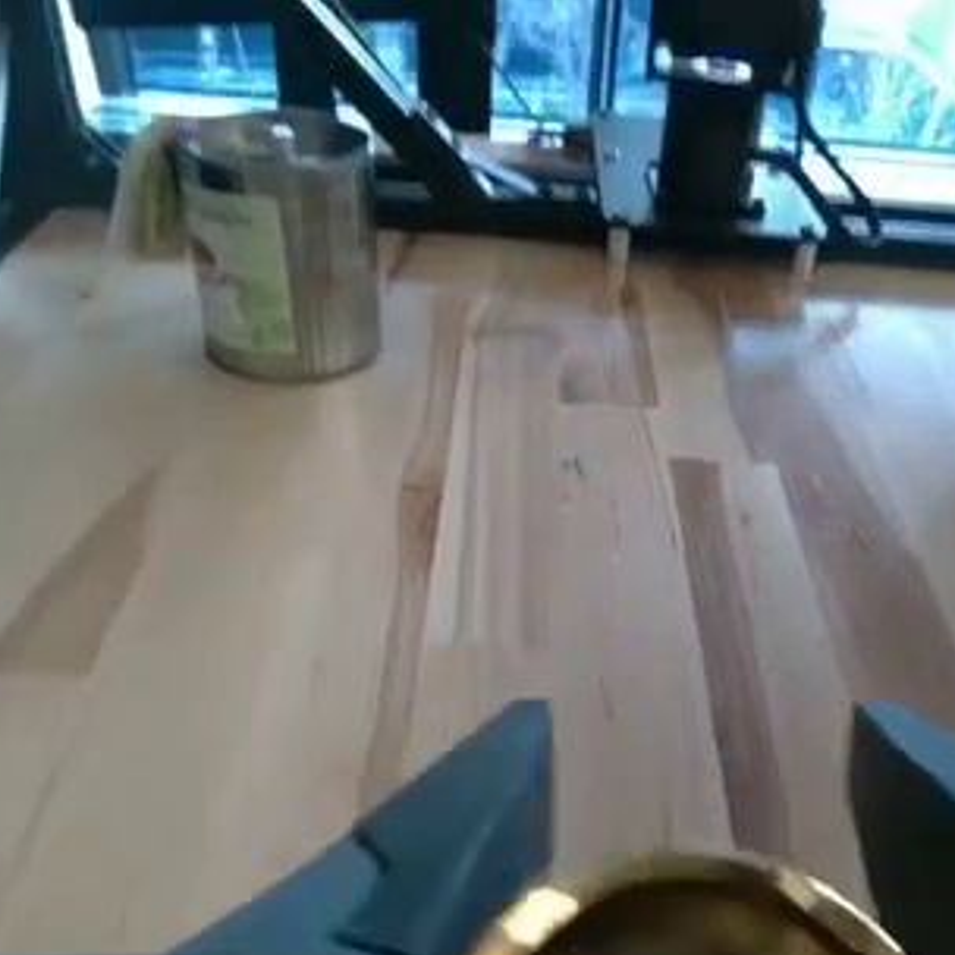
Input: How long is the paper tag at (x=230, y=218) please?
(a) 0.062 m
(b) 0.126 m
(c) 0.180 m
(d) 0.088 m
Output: (a)
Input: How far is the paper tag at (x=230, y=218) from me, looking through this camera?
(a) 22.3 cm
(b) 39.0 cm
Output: (b)
